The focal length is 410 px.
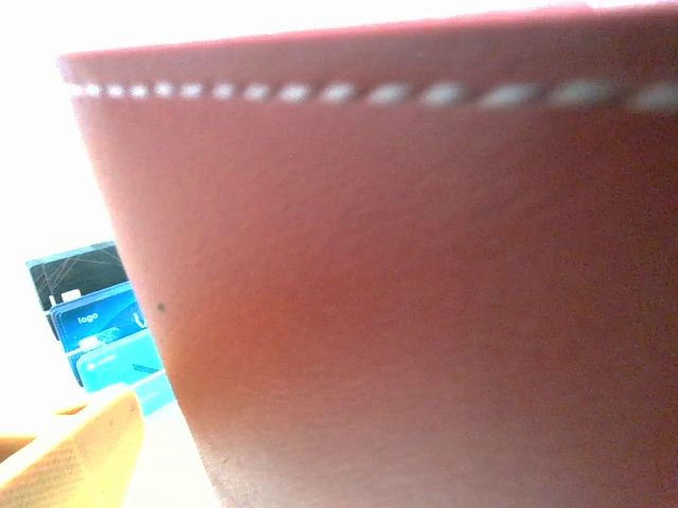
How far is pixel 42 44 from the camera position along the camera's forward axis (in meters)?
0.526

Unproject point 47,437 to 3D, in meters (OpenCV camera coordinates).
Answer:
(-0.049, 0.032, 0.069)

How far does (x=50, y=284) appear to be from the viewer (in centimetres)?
27.6

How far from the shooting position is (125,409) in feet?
0.288

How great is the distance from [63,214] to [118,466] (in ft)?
1.316

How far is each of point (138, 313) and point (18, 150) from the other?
0.299 meters

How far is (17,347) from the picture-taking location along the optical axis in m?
0.301

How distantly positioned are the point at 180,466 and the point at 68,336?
0.379 ft

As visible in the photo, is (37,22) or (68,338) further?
(37,22)

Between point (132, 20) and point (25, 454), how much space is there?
2.215 feet

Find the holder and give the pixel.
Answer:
[350,275]

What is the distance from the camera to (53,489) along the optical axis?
6.7 cm

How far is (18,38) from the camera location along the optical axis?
0.505m

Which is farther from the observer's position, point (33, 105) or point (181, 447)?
point (33, 105)

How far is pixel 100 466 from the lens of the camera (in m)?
0.079

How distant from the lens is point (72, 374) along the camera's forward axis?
261 millimetres

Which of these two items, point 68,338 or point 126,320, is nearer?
point 68,338

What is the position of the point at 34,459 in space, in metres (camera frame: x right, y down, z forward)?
(-0.046, 0.032, 0.063)
